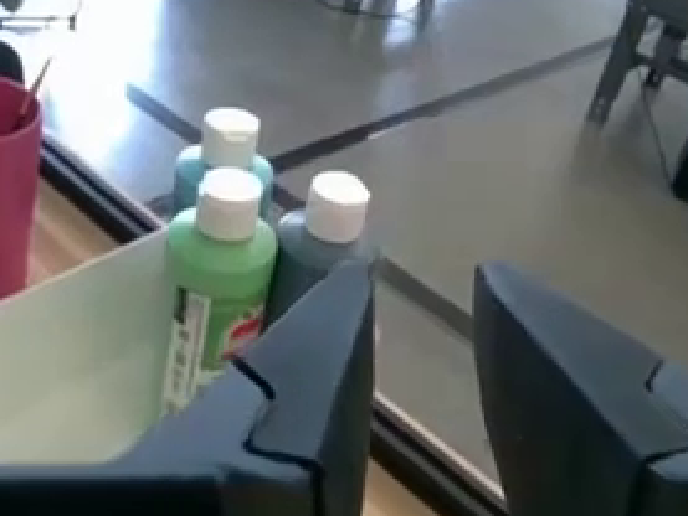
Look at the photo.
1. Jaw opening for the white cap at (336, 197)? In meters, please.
0.028 metres
